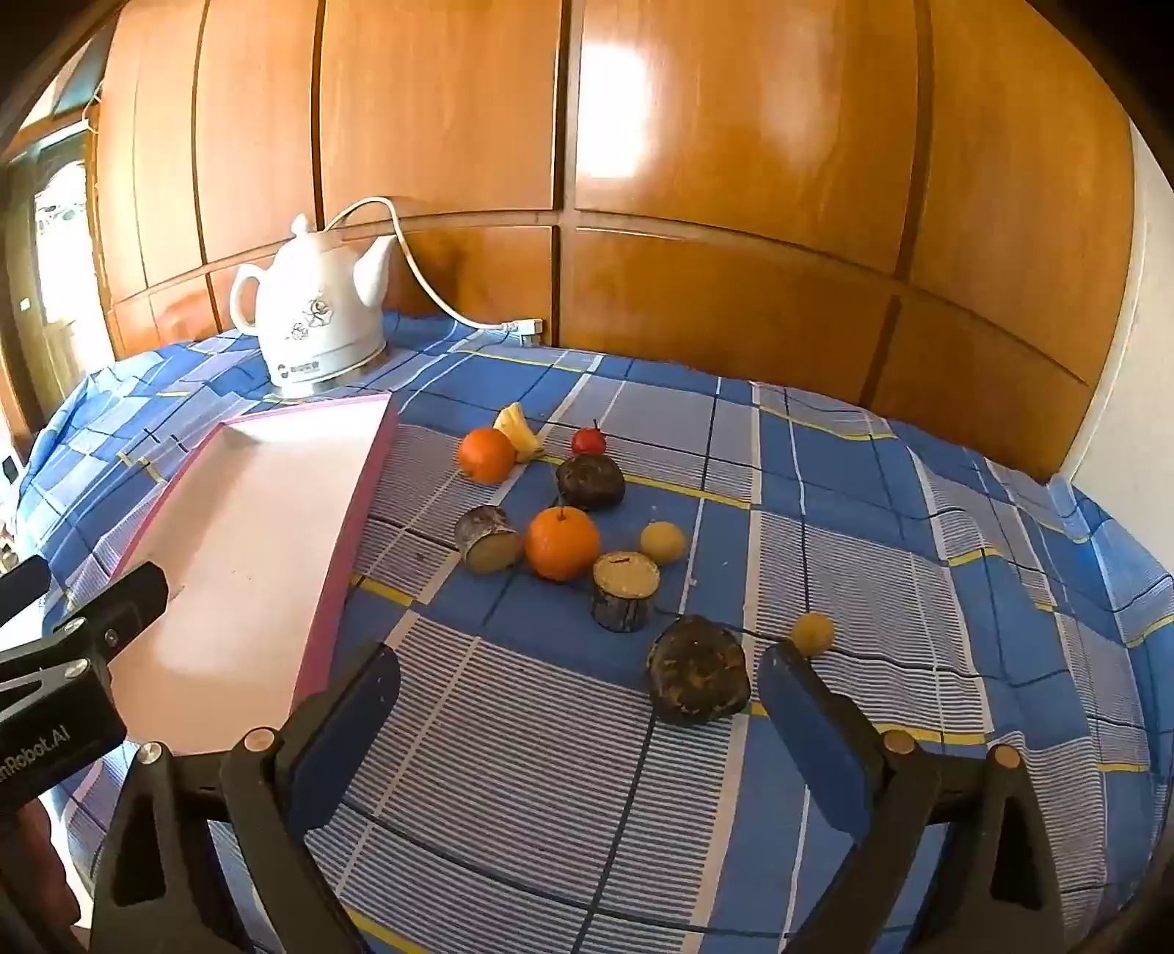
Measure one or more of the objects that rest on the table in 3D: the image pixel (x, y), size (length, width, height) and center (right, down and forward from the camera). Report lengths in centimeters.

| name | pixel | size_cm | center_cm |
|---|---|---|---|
| dark brown round object | [696, 672] | [4.3, 4.3, 2.7] | [4.8, 8.9, 18.4] |
| small metal can | [626, 583] | [3.4, 3.3, 2.3] | [1.9, 5.8, 22.4] |
| small metal can | [486, 541] | [3.2, 2.6, 3.0] | [-5.5, 3.6, 24.1] |
| orange fruit | [562, 543] | [3.9, 2.8, 3.1] | [-1.4, 3.9, 24.0] |

